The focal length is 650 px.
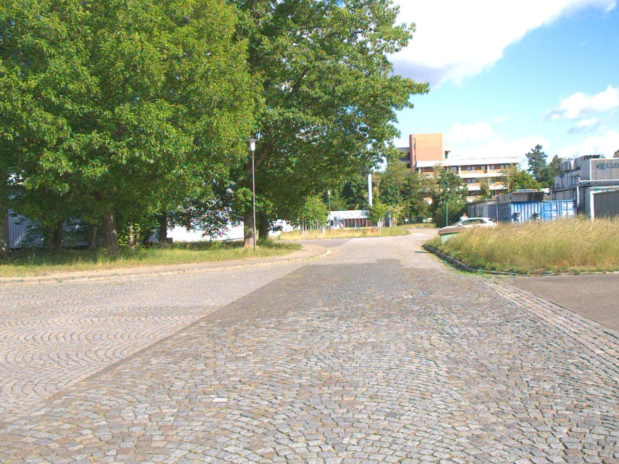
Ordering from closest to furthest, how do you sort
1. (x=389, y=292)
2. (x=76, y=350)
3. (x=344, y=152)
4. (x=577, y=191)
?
(x=76, y=350) → (x=389, y=292) → (x=344, y=152) → (x=577, y=191)

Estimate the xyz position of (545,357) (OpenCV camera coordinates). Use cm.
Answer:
(260, 132, 722)

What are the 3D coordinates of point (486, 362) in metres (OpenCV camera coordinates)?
(1.88, 1.33, 7.00)

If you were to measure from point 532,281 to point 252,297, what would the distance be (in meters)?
6.84

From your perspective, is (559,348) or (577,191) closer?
(559,348)

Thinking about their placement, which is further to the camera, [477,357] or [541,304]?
[541,304]

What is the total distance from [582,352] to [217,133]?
2009 cm

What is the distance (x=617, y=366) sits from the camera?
6.78 metres

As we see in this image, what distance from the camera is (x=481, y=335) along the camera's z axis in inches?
343

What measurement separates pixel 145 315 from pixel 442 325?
17.5 ft

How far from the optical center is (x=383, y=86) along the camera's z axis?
3259 centimetres

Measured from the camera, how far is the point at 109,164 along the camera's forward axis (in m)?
21.8

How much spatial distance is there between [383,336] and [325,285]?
7504mm

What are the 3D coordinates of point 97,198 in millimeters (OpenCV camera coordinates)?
(-8571, -1296, 26473)

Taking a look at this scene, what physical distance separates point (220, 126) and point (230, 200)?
14793 millimetres

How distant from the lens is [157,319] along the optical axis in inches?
443

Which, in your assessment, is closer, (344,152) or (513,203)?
(344,152)

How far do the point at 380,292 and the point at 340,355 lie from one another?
6876mm

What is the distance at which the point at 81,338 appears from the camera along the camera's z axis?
31.0 ft

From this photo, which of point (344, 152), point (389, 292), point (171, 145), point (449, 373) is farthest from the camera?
point (344, 152)

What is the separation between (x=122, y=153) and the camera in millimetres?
20983

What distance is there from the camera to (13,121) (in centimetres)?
2072

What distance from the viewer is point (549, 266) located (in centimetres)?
1821
